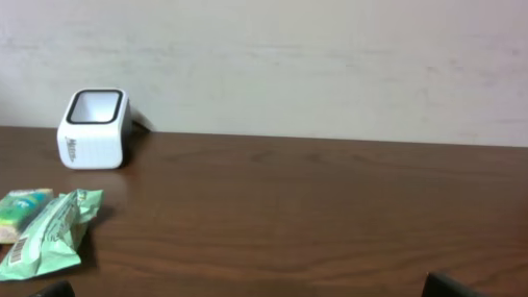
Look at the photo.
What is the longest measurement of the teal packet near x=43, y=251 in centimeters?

roughly 10.5 cm

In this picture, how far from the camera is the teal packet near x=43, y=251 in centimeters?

roughly 29.8 cm

